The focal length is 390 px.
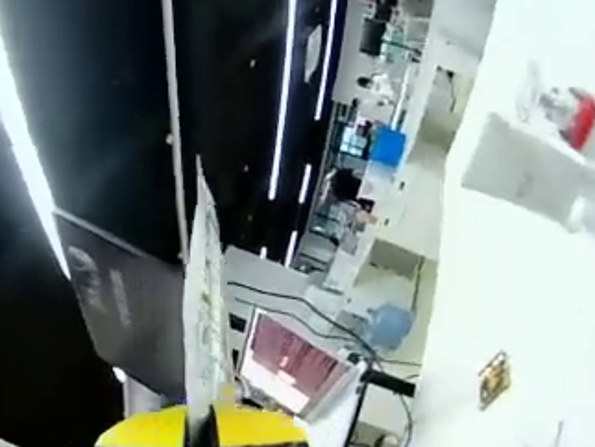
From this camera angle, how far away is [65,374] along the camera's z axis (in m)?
2.714

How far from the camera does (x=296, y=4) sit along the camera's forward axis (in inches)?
180.51

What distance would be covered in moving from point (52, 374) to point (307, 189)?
4.682 metres

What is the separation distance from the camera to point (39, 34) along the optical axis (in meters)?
1.639

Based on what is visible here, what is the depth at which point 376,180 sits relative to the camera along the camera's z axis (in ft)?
10.678

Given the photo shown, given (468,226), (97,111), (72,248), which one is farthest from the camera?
(97,111)

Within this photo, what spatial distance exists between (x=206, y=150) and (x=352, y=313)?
2.271 meters

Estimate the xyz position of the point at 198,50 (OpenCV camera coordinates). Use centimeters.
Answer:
(-81.6, -155.9, 315.7)

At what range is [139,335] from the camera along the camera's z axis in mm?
794

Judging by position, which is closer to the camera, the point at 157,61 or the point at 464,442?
the point at 464,442

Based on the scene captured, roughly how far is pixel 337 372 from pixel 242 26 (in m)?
3.847

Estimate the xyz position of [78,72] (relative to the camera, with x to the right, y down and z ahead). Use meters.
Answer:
(-1.326, -0.981, 2.033)

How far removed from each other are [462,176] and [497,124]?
4.7 centimetres

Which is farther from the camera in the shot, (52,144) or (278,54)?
(278,54)

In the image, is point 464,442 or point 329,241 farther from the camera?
point 329,241

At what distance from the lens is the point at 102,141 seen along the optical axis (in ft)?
8.104

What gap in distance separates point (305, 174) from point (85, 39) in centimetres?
468.1

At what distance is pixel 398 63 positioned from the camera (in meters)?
5.053

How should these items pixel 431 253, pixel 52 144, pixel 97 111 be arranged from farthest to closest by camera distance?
1. pixel 431 253
2. pixel 97 111
3. pixel 52 144

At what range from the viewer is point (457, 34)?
1098 mm

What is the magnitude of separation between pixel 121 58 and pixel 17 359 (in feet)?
7.666

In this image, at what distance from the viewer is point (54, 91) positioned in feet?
6.257

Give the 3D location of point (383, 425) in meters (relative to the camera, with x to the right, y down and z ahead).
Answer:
(0.562, 1.154, 2.025)
